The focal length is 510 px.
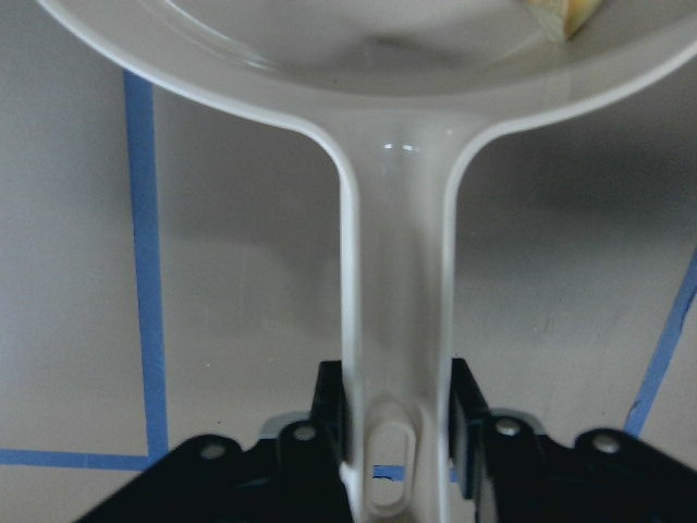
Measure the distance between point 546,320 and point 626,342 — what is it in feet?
0.141

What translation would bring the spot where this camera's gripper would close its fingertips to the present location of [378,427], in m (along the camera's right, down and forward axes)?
(-0.005, 0.010, -0.012)

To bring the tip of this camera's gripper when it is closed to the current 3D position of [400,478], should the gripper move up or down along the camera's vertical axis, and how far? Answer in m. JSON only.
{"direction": "down", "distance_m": 0.038}

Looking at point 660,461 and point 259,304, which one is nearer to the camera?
point 660,461

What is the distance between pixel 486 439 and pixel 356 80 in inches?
5.24

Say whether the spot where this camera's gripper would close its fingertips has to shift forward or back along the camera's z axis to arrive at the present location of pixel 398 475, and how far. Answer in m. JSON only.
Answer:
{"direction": "forward", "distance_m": 0.019}

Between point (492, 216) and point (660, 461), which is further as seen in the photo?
point (492, 216)

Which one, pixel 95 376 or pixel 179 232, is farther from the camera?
pixel 95 376

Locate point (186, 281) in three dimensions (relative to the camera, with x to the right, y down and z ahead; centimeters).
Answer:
(-7.1, 0.9, 21.3)

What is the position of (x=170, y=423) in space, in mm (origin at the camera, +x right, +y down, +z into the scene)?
(-88, 77, 240)

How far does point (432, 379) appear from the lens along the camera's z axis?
0.476ft

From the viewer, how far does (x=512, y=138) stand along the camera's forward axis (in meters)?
0.199

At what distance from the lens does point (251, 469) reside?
10.4 centimetres

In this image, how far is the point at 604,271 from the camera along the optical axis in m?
0.224

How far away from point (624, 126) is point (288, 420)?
0.564ft

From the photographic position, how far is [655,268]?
225 millimetres

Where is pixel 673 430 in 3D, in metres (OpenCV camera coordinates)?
(0.164, 0.089, 0.263)

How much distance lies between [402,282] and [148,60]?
0.094m

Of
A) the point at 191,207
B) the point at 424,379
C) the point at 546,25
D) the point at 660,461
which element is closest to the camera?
the point at 660,461

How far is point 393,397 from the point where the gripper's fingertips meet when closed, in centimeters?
1.0

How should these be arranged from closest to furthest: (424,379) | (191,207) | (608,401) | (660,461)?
1. (660,461)
2. (424,379)
3. (191,207)
4. (608,401)

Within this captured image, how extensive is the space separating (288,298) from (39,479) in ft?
0.522

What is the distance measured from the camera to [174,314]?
0.218 metres

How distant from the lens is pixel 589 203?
0.692ft

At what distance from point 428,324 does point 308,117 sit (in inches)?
2.66

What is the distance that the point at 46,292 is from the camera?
0.211 metres

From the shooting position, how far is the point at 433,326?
14.6 centimetres
